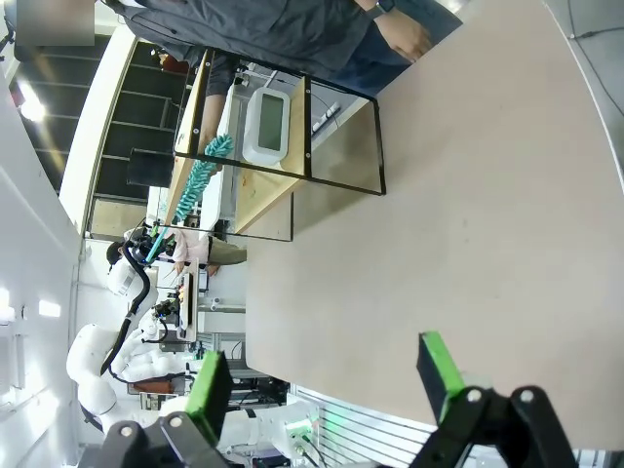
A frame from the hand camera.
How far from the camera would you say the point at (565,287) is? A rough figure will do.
30 cm

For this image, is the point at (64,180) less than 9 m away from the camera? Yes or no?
yes

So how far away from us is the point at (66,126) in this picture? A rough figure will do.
442 cm

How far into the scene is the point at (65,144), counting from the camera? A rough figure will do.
442 cm

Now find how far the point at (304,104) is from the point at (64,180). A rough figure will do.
548 cm

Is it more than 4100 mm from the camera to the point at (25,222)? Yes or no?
no

